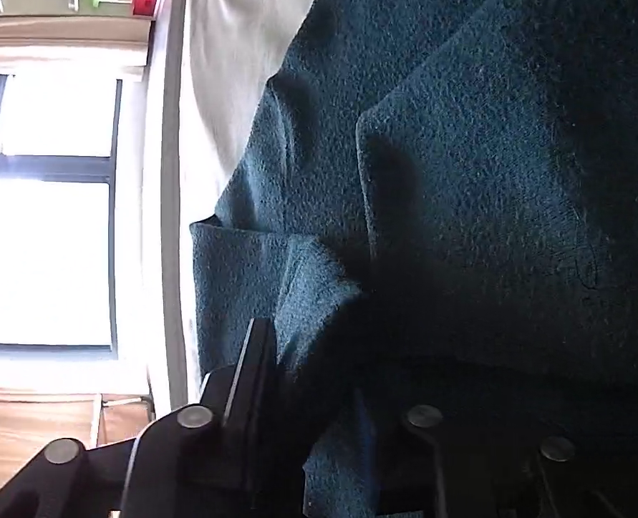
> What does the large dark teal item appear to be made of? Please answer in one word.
Fabric
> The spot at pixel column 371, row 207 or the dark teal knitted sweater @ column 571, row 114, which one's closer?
the dark teal knitted sweater @ column 571, row 114
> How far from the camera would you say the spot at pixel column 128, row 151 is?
approx. 238.3 cm
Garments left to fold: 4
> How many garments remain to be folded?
4 garments
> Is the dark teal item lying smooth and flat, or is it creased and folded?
Creased and folded
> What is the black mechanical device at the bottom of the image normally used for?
Gripping objects
